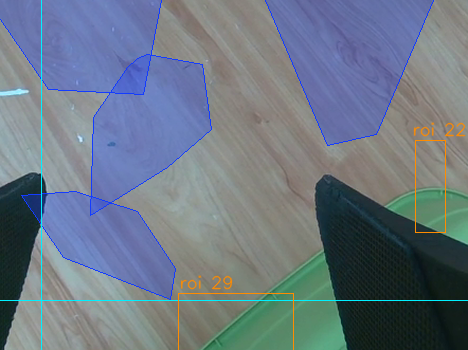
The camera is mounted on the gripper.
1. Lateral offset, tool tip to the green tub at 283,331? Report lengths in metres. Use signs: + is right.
0.059
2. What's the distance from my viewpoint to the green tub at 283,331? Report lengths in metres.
0.277
